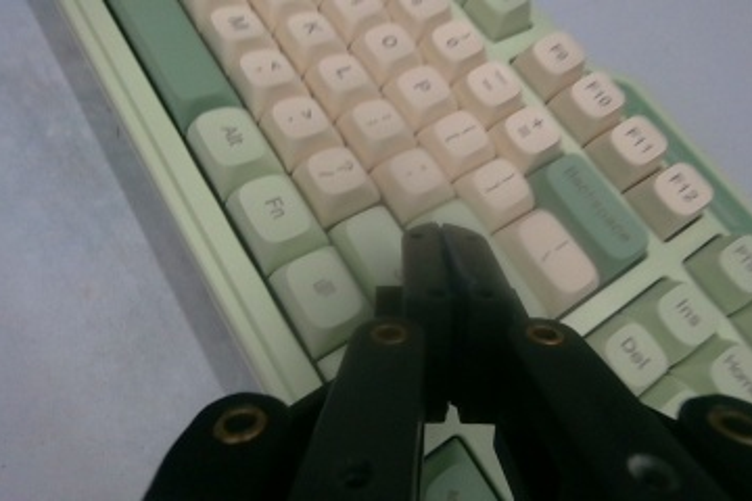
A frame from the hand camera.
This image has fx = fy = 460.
In the image, the green key at (573, 193) is, relative to the keyboard at (339, 120), on the right.
If the keyboard at (339, 120) were picked up and set down at the green space bar at (186, 76), it would have traveled across the image to the left.
Vertical direction in the photo, the green space bar at (186, 76) to the green key at (573, 193): down.
